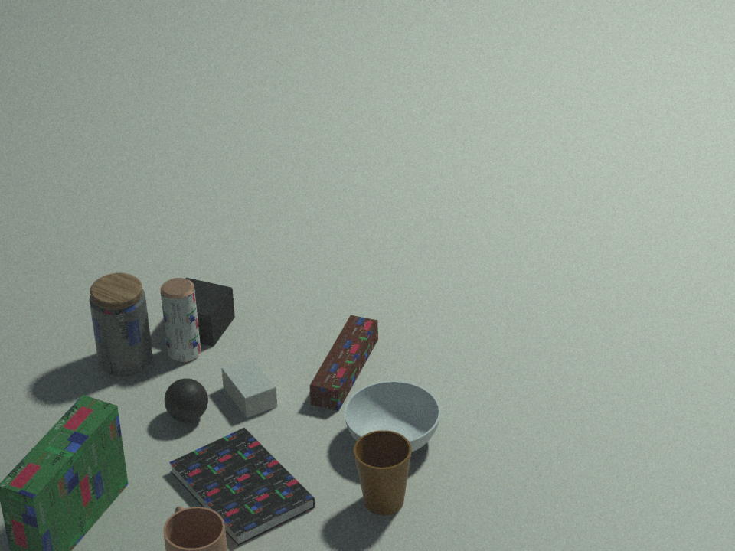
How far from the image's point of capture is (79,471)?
8.427 feet

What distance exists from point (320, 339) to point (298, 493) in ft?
1.244

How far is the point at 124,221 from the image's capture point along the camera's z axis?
128.26 inches

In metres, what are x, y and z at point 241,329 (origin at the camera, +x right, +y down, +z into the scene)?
(-0.204, 0.088, 3.002)

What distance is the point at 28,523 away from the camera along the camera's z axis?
250.8cm

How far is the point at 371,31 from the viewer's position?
3.784 meters

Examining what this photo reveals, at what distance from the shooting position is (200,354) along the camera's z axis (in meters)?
2.952

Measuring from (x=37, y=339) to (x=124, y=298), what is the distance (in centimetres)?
23.8

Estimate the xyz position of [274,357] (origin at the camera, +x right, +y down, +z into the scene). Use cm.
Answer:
(-14.8, 13.1, 294.1)

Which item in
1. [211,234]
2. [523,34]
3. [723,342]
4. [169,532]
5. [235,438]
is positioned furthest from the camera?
[523,34]

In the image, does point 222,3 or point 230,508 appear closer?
point 230,508

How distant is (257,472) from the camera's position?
2699mm

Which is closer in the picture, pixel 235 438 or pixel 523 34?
pixel 235 438

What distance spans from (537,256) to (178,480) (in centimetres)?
78.3

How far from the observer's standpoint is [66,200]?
3317 millimetres

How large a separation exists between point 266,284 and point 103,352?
338 millimetres

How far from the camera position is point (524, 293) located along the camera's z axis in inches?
120.47
